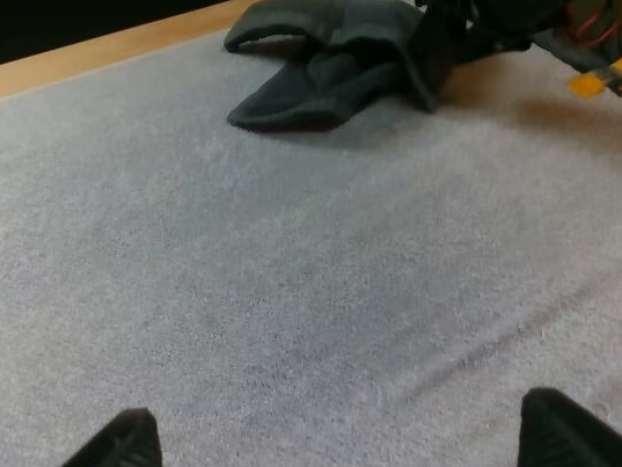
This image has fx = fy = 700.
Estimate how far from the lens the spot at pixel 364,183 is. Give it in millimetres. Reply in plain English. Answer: The depth is 623 mm.
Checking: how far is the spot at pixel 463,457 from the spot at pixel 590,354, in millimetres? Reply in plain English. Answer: About 132 mm.
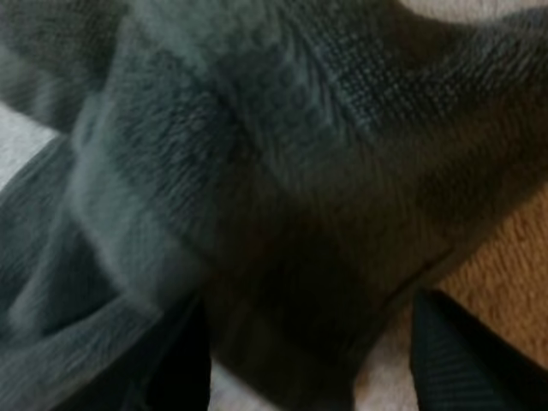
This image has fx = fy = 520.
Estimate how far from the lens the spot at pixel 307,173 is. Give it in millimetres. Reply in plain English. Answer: The depth is 144 mm.
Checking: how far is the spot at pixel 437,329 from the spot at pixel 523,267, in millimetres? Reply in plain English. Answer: About 75 mm.
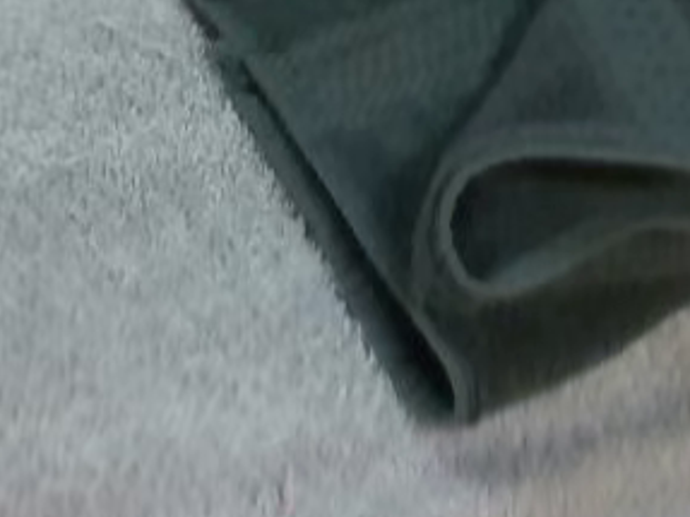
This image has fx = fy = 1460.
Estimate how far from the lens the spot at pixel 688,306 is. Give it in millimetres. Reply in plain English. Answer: The depth is 444 mm.
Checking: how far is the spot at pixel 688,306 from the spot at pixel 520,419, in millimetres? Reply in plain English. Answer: About 71 mm.
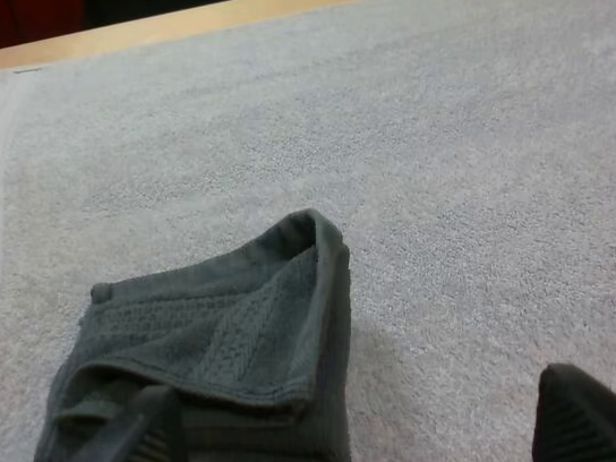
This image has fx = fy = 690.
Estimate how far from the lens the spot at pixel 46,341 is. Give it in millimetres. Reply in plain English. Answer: The depth is 342 mm.
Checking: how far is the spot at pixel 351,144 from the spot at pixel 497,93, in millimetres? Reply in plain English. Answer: About 97 mm.
